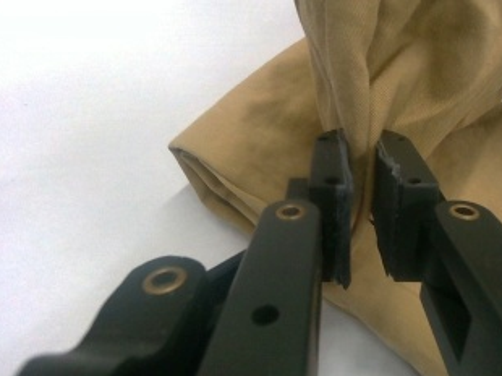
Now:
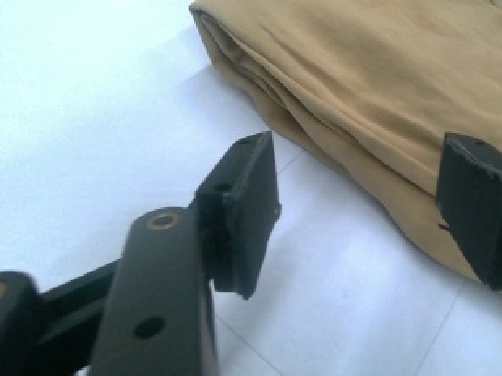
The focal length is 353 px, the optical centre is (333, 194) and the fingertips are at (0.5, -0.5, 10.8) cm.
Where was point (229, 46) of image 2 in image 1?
[214, 183]
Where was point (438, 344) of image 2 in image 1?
out of view
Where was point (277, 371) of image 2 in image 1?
out of view
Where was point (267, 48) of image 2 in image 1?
[253, 186]
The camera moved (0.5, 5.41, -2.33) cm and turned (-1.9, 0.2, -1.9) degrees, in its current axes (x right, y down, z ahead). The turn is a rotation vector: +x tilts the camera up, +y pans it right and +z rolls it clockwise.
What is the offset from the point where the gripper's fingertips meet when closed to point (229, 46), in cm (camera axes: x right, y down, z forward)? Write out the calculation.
Same point in image 1: (214, 183)
Lens distortion: small
With the camera's turn undone = (214, 183) rotated by (1.9, -0.2, 1.9) degrees = (213, 167)
Shift in y = 167 - 46 = 121 px
Pixels from centre = 167 - 194 = -27 px
Depth = (focal length · move down - pixels from centre · move ahead) / shift = (353 · 5.41 - (-27) · (-2.33)) / 121 = (1909.73 - 62.91) / 121 = 1846.82 / 121 = 15.3 cm
Right of the camera = (x - centre x) · depth / focal length = (229 - 333) · 15.3 / 353 = -4.5 cm
Down from the camera = (y - centre y) · depth / focal length = (46 - 194) · 15.3 / 353 = -6.4 cm
Offset = (right, down, depth) - fingertips = (-4.5, -6.4, 15.3) - (0.5, -0.5, 10.8) = (-5.0, -5.9, 4.5) cm
Between the fingers? no
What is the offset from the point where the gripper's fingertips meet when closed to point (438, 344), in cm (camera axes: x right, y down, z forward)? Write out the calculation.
Same point in image 1: out of view, so can't triangulate
Depth by eye ≈ 13.7 cm
Right of the camera = (x - centre x) · depth / focal length = (438 - 333) · 13.7 / 353 = 4.1 cm
Down from the camera = (y - centre y) · depth / focal length = (344 - 194) · 13.7 / 353 = 5.8 cm
Offset = (right, down, depth) - fingertips = (4.1, 5.8, 13.7) - (0.5, -0.5, 10.8) = (3.6, 6.3, 2.9) cm
Between the fingers? no
